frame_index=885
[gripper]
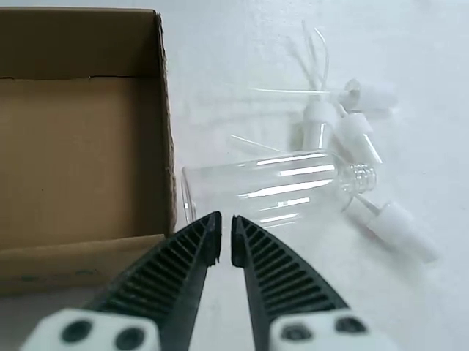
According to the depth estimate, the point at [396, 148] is 24.9 centimetres from the camera.
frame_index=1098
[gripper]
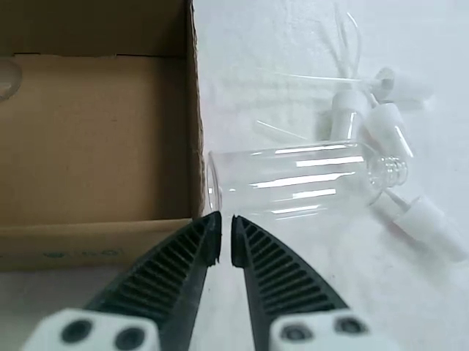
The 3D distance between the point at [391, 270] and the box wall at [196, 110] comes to 14.2 centimetres.
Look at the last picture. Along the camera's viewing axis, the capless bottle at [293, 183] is 20.8 centimetres out.
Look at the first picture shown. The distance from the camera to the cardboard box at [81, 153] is 20.7 centimetres.
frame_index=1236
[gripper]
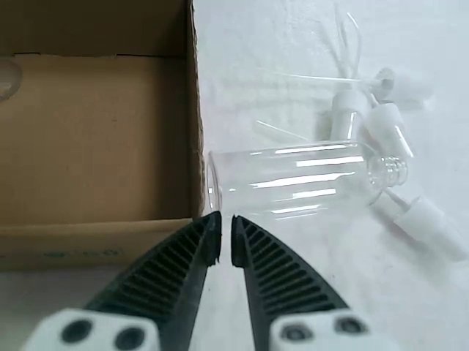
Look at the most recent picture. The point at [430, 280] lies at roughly 19.1 centimetres from the camera.
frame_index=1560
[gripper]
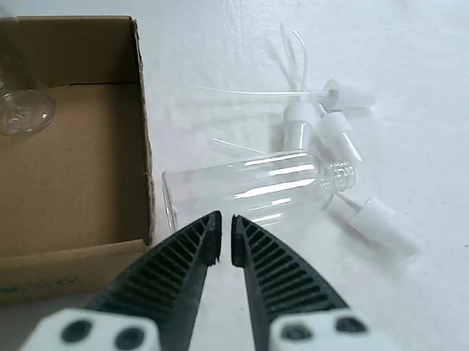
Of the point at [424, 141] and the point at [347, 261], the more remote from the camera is the point at [424, 141].
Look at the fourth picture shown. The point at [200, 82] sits 26.0 centimetres from the camera.
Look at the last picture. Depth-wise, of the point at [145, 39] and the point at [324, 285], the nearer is the point at [324, 285].
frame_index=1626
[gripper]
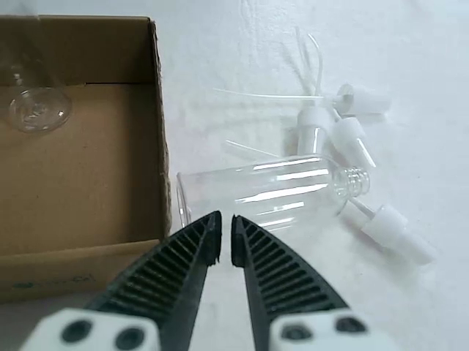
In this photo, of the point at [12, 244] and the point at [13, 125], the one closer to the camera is the point at [12, 244].
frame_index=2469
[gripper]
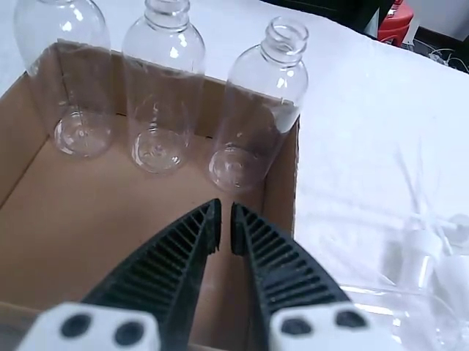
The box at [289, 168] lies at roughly 19.7 centimetres from the camera.
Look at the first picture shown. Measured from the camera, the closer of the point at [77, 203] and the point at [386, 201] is the point at [77, 203].
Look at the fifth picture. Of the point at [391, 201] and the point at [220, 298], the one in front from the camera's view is the point at [220, 298].
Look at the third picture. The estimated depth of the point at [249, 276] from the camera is 10.2 centimetres.
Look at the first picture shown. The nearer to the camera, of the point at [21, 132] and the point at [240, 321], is the point at [240, 321].
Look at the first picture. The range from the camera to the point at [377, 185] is 22.9 centimetres.
